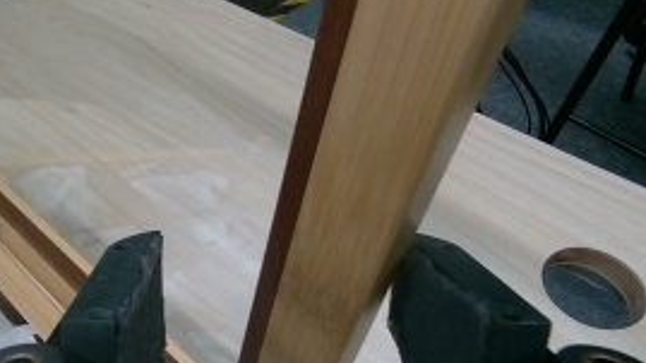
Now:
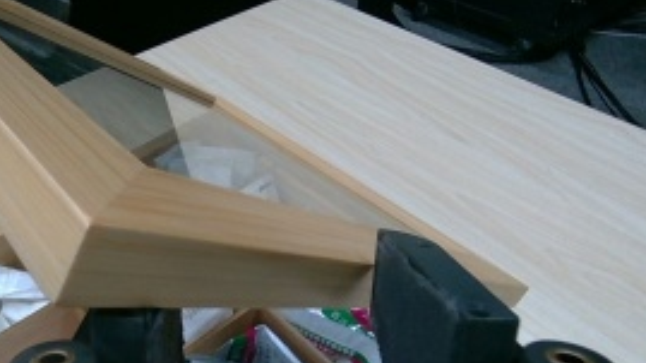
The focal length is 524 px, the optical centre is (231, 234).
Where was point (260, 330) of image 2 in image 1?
out of view
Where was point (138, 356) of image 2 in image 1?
on the gripper
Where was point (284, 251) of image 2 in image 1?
moved
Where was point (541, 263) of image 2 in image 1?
hidden
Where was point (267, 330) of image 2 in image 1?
out of view
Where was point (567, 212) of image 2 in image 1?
hidden
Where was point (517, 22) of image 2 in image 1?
out of view
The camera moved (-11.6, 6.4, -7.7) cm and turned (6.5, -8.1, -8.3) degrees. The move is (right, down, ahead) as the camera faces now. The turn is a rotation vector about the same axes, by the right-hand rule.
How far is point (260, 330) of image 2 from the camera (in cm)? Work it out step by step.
Match in image 1: out of view, so can't triangulate
Depth ≈ 23.8 cm
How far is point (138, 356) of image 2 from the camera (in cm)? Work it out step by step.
Match in image 1: it moves with the camera, so can't triangulate
Depth ≈ 7.2 cm
